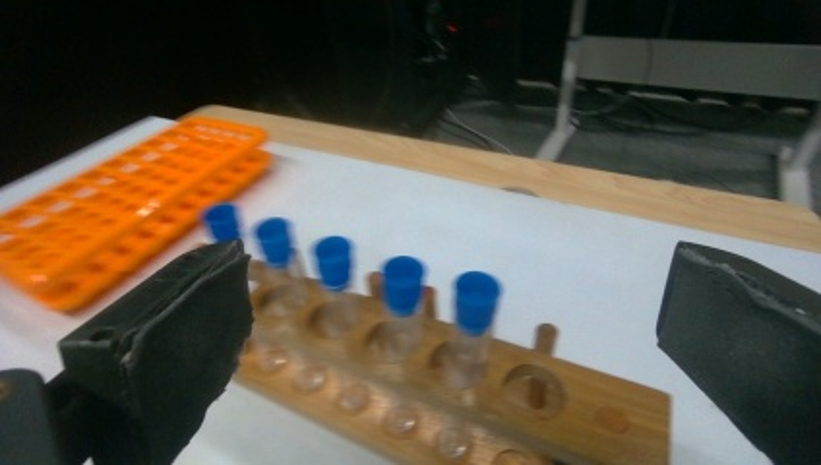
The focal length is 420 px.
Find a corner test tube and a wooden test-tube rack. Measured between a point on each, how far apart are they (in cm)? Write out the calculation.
Corner test tube: pixel (477, 285), depth: about 14.6 cm
Wooden test-tube rack: pixel (548, 411), depth: about 15.4 cm
Offset across the image: about 5.5 cm
Depth offset = 15.4 - 14.6 = 0.8 cm
Distance = sqrt(offset across the image^2 + depth offset^2) = sqrt(5.5^2 + 0.8^2) = 5.6 cm
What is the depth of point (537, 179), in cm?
44.5
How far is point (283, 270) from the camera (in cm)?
18.5
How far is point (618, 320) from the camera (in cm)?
27.6
